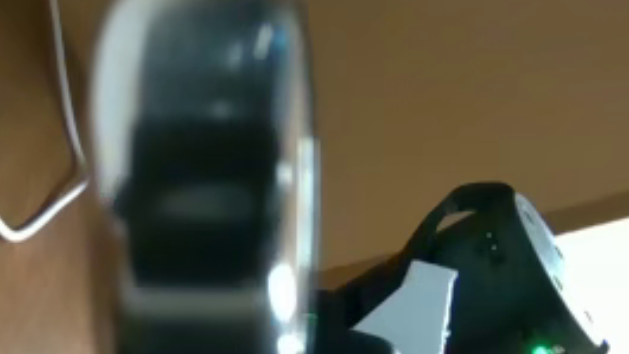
the point at [43, 264] camera distance: 65.1 cm
range to the point at [361, 267]: 101.1 cm
sensor-to-point at [547, 217] distance: 97.0 cm
the point at [456, 46] ↔ the point at [539, 326] distance: 66.9 cm
the point at [589, 143] depth from viewpoint: 92.7 cm
true distance the point at [43, 264] to the point at [361, 267]: 46.9 cm
